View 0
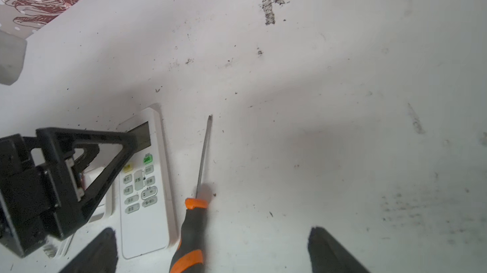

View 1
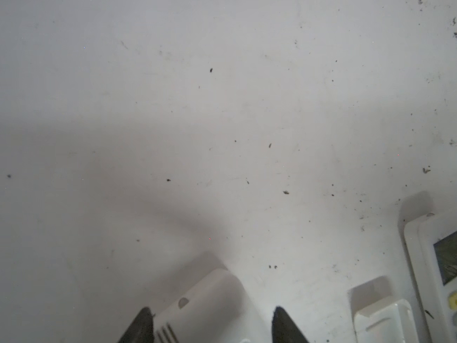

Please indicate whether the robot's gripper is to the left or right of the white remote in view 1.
left
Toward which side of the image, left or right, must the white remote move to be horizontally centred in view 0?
right
